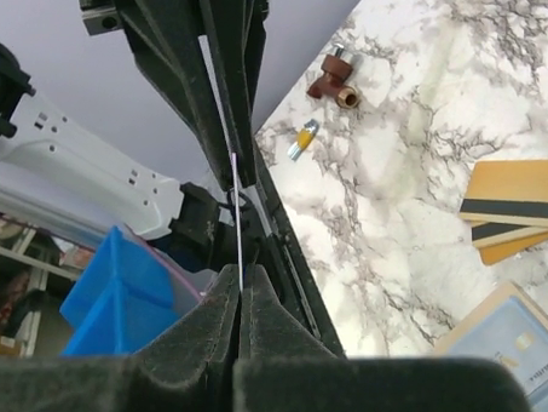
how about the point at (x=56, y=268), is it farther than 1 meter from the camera Yes
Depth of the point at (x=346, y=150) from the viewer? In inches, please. 22.7 inches
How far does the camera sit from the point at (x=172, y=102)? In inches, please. 7.2 inches
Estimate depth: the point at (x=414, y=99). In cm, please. 51.8 centimeters
